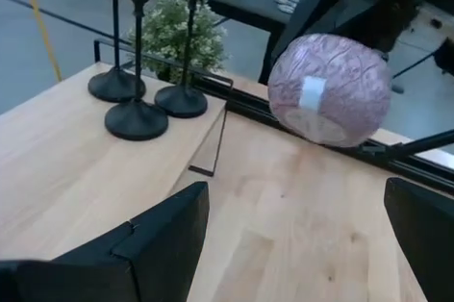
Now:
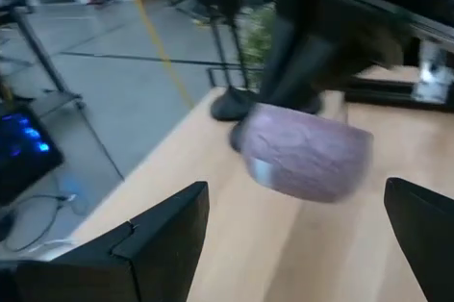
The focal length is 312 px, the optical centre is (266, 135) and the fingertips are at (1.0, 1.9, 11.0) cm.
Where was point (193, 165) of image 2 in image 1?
[57, 138]
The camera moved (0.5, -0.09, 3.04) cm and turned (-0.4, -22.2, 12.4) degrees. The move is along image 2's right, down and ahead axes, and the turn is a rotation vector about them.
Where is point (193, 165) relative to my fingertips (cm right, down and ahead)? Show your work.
Match in image 1: (57, 138)
Lens distortion: small, but the point shifts too little to triangulate reliably
Depth ≈ 33.4 cm
Right of the camera = (x − centre x) × depth ÷ focal length = (193 − 266) × 33.4 ÷ 312 = -7.8 cm
Down from the camera = (y − centre y) × depth ÷ focal length = (165 − 135) × 33.4 ÷ 312 = 3.2 cm
From the fingertips = (right, down, depth) − fingertips = (-7.8, 3.2, 33.4) − (1.0, 1.9, 11.0) = (-8.8, 1.3, 22.4) cm
Between the fingers? no
